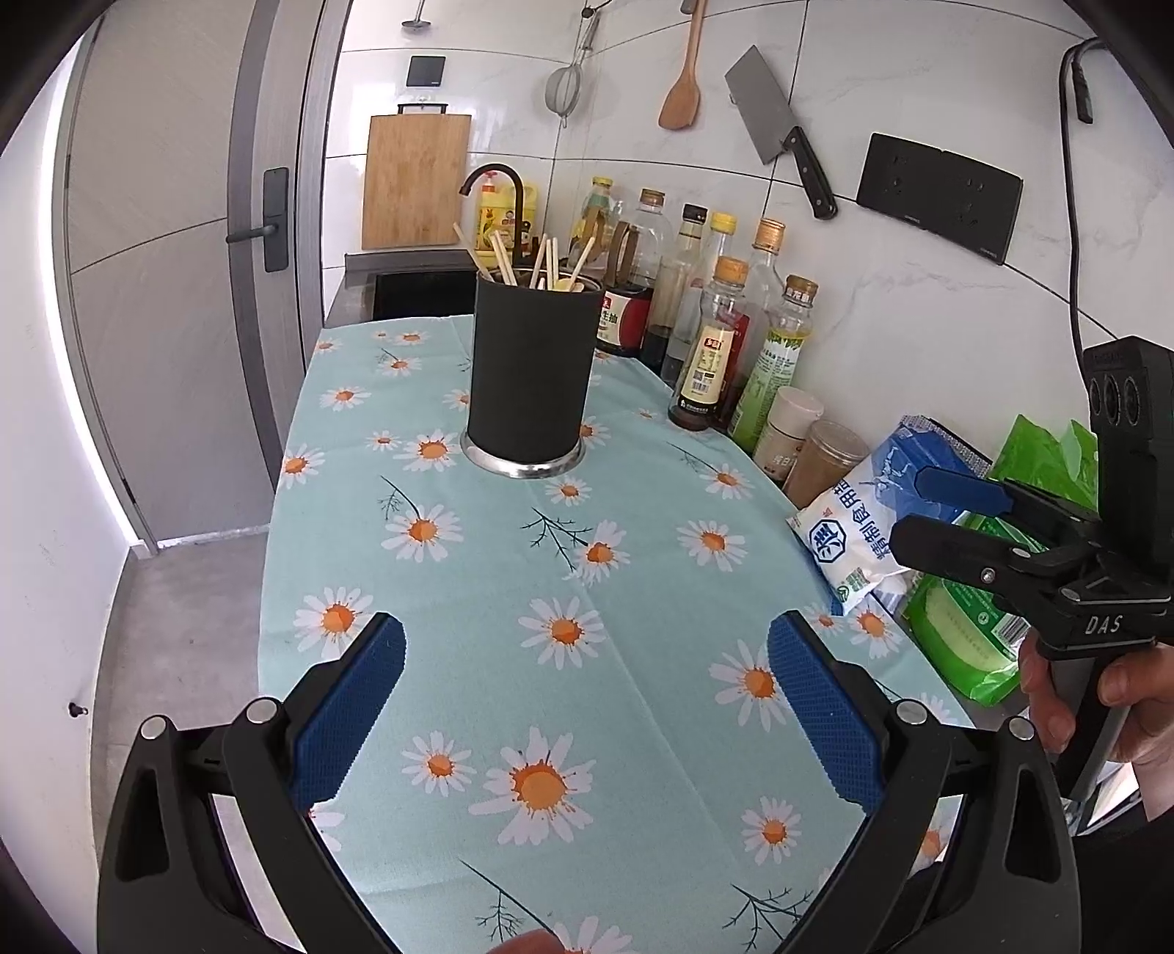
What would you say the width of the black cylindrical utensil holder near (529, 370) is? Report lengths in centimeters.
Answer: 10.1 cm.
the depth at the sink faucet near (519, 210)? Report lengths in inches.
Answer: 35.9 in.
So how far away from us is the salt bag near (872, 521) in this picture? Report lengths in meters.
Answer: 0.336 m.
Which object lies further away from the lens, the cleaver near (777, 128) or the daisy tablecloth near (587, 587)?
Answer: The cleaver.
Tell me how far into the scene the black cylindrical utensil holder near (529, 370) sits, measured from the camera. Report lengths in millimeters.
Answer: 346 mm.
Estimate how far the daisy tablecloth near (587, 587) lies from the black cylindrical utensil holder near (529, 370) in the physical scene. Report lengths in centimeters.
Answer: 17.1 cm.
